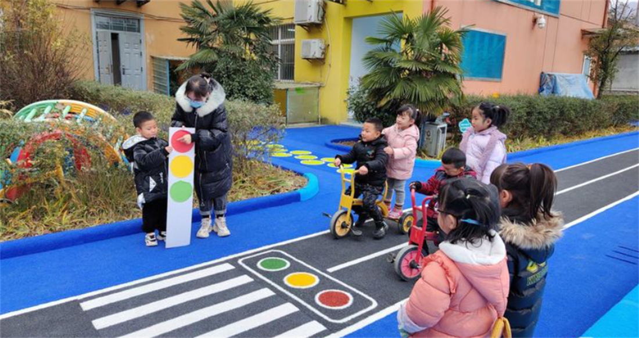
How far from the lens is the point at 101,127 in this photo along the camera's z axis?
4957 millimetres

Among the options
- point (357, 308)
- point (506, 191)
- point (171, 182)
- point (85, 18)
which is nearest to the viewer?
point (506, 191)

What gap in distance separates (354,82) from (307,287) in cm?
1094

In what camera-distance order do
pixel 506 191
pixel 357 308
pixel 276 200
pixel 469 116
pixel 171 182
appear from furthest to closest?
pixel 469 116, pixel 276 200, pixel 171 182, pixel 357 308, pixel 506 191

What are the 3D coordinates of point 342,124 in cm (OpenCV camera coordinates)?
(73, -142, 1403)

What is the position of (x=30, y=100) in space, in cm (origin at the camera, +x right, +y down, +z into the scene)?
(-597, -140, 912)

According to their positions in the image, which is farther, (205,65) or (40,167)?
(205,65)

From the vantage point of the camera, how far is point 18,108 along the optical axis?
9.06 metres

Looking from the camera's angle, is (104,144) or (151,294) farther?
(104,144)

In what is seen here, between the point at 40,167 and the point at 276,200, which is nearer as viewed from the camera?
the point at 40,167

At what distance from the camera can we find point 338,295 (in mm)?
3498

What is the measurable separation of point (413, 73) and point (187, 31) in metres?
6.33

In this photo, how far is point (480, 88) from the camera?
523 inches

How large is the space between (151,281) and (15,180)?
6.63 feet

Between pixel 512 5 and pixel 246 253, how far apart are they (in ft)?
43.1

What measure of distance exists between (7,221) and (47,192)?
49 centimetres

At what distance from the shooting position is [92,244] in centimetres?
432

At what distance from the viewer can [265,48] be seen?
12.1m

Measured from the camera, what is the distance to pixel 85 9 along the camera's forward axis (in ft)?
47.8

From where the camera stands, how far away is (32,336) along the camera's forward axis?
9.35ft

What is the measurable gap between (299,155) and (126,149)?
5326mm

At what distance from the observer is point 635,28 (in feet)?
55.4

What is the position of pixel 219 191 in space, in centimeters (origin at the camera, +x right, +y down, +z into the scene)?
(-101, 23, 446)
